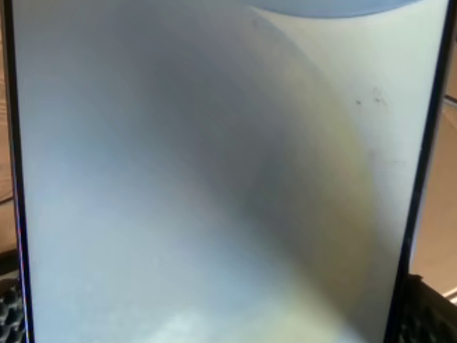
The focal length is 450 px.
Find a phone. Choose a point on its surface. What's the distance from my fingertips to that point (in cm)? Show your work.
Where the fingertips would meet: at (191, 305), depth ≈ 9.5 cm
Phone: at (229, 21), depth ≈ 7.3 cm
Ahead = object depth − fingertip depth = 7.3 − 9.5 = -2.2 cm
Right of the fingertips ≈ 0.6 cm
Down from the fingertips ≈ -5.4 cm
Total distance = √(ahead² + right² + down²) = √((-2.2)² + 0.6² + (-5.4)²) = 5.9 cm
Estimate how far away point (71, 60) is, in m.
0.077
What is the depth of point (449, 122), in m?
0.778
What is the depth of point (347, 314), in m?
0.089
